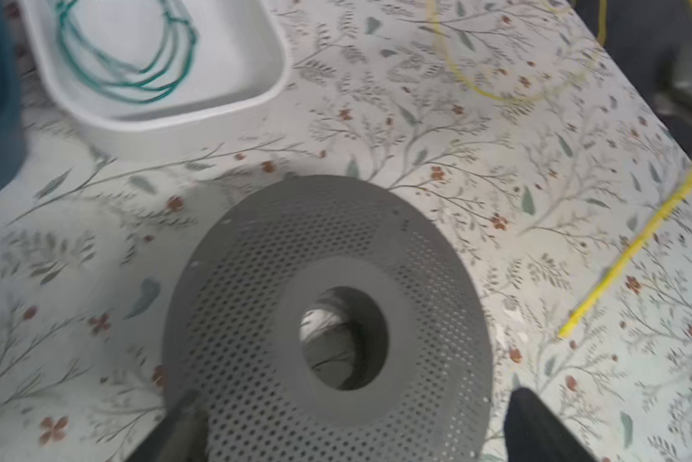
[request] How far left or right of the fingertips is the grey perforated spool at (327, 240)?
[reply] 1.6 centimeters to the left or so.
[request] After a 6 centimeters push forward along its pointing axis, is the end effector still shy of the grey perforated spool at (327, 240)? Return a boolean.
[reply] True
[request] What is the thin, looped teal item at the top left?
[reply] It is a loosely coiled piece of teal cord or wire.
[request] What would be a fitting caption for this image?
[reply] A grey perforated disc and coloured strands on a floral tabletop.
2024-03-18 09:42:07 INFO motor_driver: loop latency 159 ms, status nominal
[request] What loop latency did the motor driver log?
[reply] The logged loop latency was 159 ms.
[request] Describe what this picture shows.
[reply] A round grey object with a central hole and many small perforations sits on a floral-patterned surface, near a white container holding a teal coil and some yellow strands.
